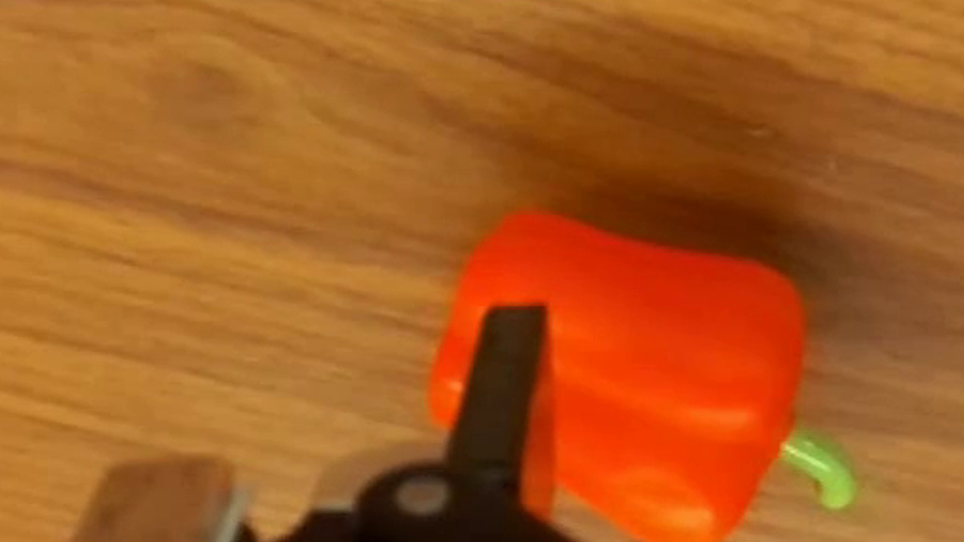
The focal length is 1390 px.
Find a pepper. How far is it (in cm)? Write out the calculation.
Location: (674, 320)
Endpoints: (620, 526), (684, 252)
Span in the image = sqrt((684 - 620)^2 + (526 - 252)^2) = 281 px
Physical span ≈ 4.4 cm
Distance = focal length * physical span / span in the image = 1390 * 4.4 / 281 = 21.8 cm
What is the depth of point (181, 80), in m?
0.241
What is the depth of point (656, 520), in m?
0.214
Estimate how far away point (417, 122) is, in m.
0.242
